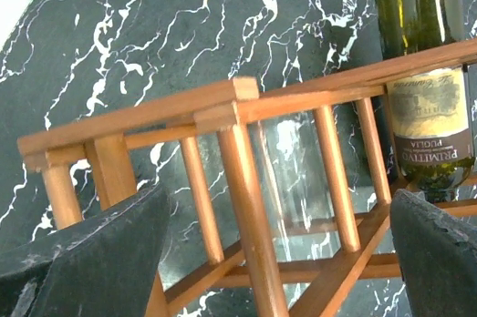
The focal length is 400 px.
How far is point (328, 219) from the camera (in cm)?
42.3
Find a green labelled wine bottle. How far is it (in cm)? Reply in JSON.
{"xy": [428, 115], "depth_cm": 35.9}
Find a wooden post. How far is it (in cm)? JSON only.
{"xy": [254, 233], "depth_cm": 15.5}
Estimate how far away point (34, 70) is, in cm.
33.0
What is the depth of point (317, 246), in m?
0.42
